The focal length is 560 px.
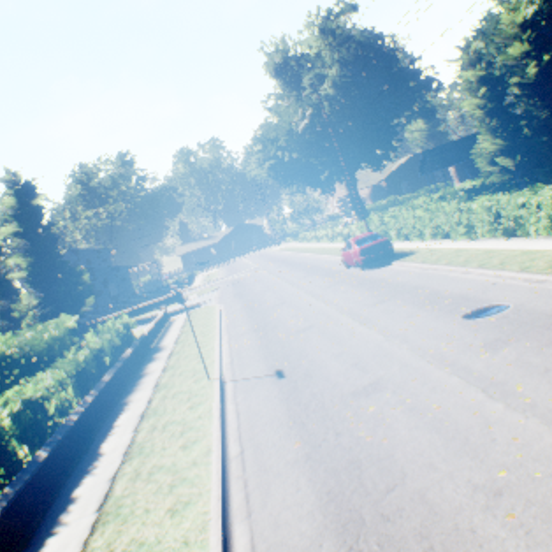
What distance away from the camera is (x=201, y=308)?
37009 mm

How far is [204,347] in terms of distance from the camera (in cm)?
2204

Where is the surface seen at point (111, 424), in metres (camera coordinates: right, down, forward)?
(-4.35, 3.76, 15.19)

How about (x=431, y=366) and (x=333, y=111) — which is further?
(x=333, y=111)

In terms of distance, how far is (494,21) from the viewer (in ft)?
176

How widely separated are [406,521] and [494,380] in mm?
3881

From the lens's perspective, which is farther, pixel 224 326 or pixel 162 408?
pixel 224 326

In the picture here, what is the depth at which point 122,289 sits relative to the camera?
71.8 metres

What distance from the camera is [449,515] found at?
6845 millimetres

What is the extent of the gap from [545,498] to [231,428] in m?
6.73

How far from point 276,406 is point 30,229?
41147 millimetres

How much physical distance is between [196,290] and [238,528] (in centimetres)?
4994

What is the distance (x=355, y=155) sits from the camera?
5604 cm

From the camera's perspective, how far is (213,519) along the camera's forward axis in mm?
8261

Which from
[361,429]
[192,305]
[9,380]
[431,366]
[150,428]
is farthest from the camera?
[192,305]

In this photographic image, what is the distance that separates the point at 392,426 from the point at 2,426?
7683 mm

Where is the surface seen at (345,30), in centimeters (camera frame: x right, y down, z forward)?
(676, -2406, 5260)

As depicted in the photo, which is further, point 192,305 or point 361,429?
point 192,305

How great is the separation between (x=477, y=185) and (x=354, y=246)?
70.0 ft

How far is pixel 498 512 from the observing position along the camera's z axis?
663 cm

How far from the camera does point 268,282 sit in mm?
40377

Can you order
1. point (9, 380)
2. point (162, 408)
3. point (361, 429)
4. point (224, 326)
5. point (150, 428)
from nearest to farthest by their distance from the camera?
point (361, 429), point (150, 428), point (162, 408), point (9, 380), point (224, 326)

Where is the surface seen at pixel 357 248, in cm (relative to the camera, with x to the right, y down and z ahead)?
(400, -157, 2896)
